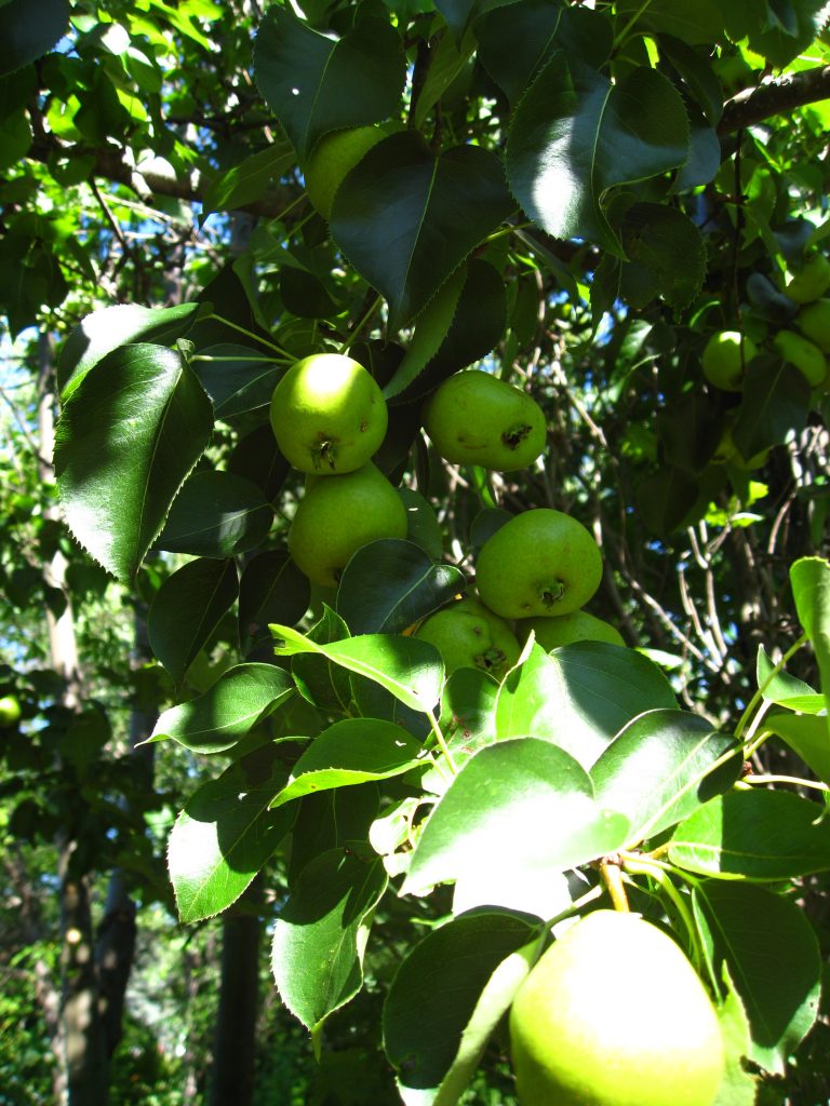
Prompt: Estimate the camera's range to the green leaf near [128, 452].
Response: about 43.5 centimeters

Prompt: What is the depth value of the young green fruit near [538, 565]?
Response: about 46.8 centimeters

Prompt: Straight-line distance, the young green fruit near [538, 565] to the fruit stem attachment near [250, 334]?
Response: about 13.1 centimeters

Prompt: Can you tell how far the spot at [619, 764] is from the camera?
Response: about 37.1 centimeters

